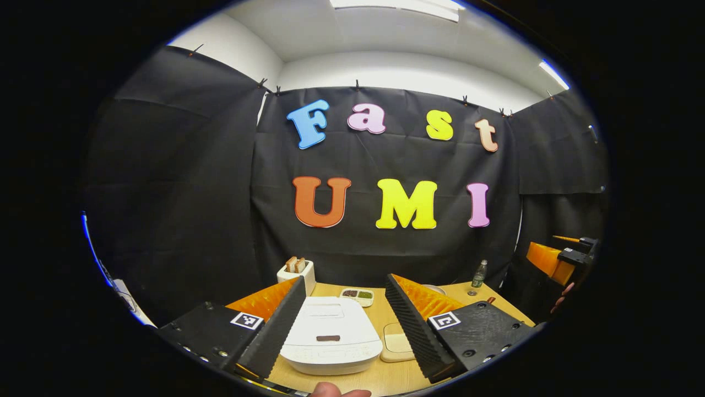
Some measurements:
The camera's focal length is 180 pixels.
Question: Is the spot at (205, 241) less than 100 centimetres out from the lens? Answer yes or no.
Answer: yes

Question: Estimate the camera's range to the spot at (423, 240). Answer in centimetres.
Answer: 84.6 centimetres

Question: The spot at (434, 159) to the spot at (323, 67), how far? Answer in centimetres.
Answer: 106.1 centimetres

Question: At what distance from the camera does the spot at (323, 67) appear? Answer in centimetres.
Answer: 91.4 centimetres

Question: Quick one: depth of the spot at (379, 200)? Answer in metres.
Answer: 0.883 metres

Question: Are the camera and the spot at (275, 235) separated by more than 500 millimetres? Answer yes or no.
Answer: yes

